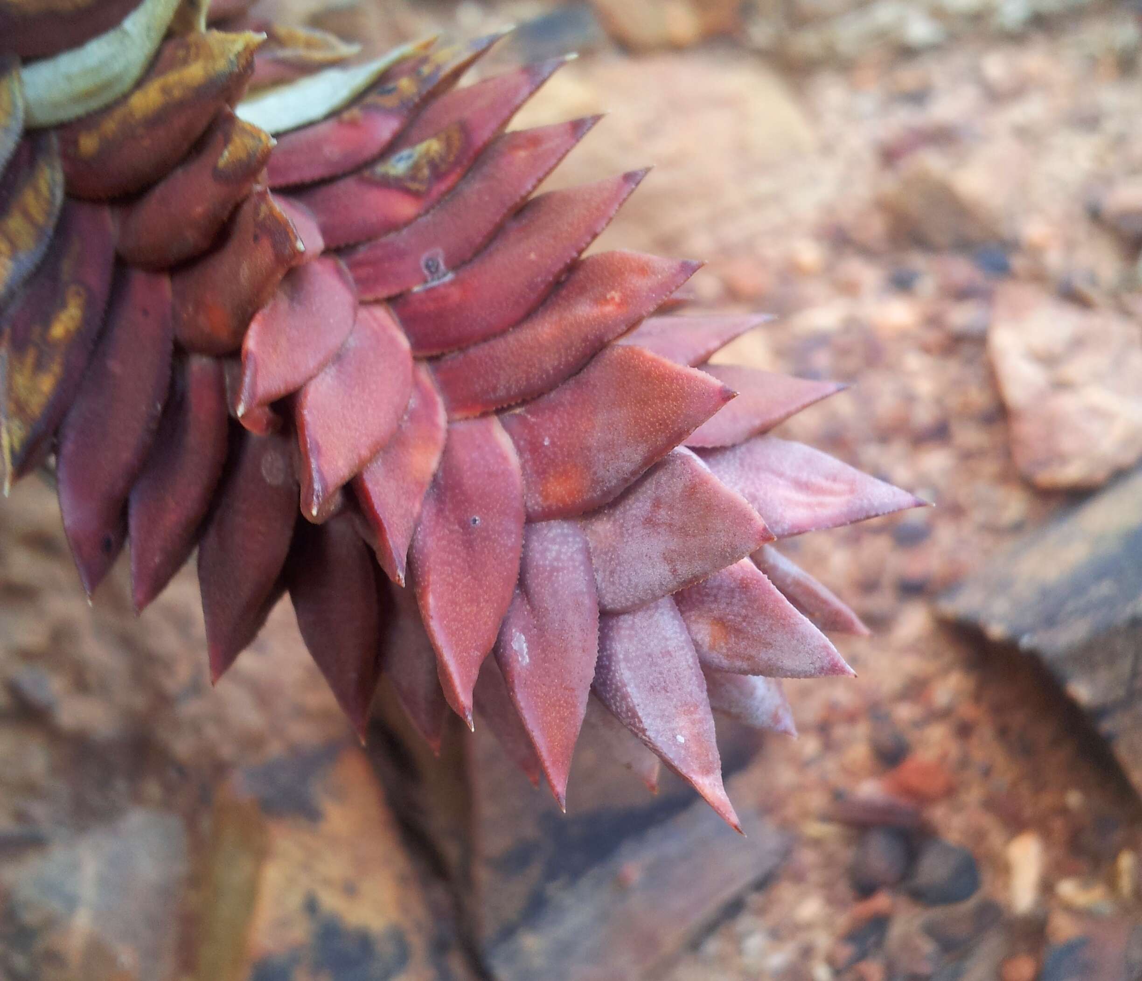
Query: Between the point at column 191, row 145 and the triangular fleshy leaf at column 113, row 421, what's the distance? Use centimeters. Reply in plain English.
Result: It's about 3.1 centimetres.
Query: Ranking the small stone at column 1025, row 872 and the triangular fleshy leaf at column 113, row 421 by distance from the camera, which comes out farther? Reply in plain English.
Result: The small stone is farther.
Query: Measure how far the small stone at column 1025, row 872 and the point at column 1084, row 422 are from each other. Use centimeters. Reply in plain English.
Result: Just about 7.5 centimetres.
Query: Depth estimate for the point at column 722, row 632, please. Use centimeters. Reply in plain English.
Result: Estimated at 14.5 centimetres.
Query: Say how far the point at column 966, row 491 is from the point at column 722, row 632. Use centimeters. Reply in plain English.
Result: My estimate is 10.4 centimetres.
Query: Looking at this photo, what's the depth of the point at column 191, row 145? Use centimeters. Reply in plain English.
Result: 14.8 centimetres, roughly.
